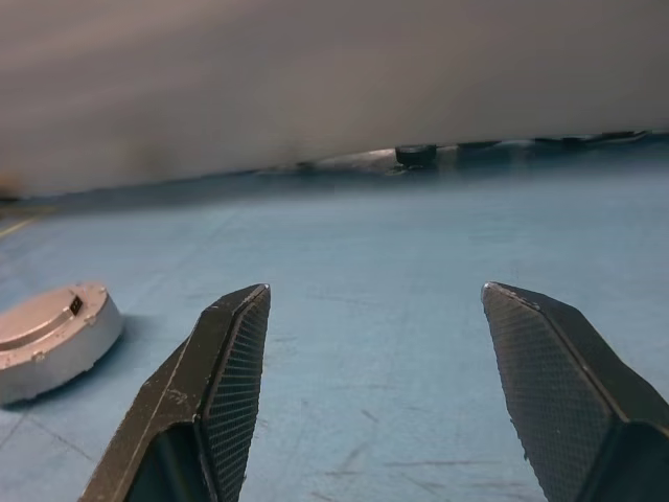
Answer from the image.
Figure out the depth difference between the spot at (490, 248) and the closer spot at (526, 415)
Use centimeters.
22.5 cm.

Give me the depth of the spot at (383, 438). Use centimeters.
18.9 cm.

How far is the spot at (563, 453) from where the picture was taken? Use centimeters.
6.9 cm.

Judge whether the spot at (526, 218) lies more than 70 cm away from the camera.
No.

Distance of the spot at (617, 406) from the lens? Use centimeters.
6.0 cm.

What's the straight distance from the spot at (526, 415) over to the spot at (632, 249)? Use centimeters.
24.7 cm.

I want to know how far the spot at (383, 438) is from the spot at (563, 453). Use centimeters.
13.1 cm.

